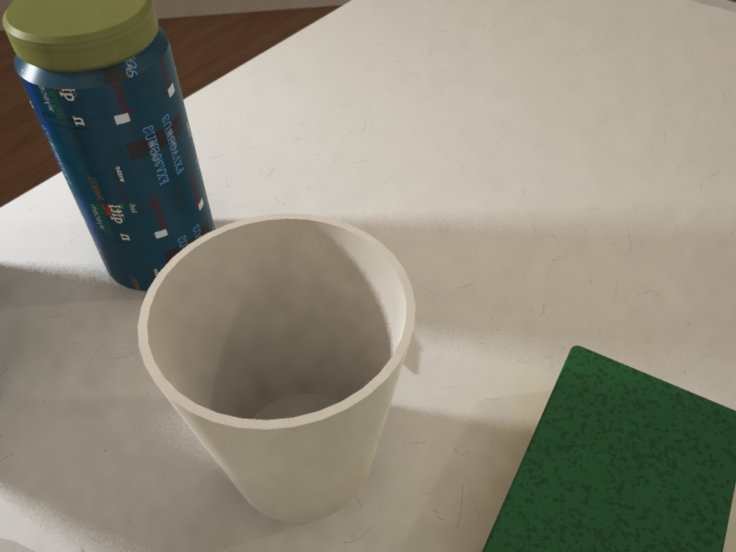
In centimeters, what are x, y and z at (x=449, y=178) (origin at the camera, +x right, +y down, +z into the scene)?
(5.5, -6.5, 41.9)

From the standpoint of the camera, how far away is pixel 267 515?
0.875 feet

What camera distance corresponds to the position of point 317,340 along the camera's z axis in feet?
0.911

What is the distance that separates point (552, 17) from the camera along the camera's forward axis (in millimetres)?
577

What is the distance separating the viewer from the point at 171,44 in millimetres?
2355

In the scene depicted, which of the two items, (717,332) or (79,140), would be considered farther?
(717,332)

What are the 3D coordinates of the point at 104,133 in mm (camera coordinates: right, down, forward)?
(-113, -61, 268)

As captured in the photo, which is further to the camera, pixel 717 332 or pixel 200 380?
pixel 717 332

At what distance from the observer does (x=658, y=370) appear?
31.7 centimetres

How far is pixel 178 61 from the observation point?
89.47 inches

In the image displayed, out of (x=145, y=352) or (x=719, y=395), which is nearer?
(x=145, y=352)

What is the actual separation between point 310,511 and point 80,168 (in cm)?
18.2

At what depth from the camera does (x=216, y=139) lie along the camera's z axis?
17.66 inches

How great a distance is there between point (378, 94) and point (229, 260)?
290 millimetres

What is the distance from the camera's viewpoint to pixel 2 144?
1.931m

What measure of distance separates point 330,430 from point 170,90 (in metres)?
0.177

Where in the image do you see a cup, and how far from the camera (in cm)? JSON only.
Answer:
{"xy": [282, 354], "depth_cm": 28.3}

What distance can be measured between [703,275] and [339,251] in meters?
0.237
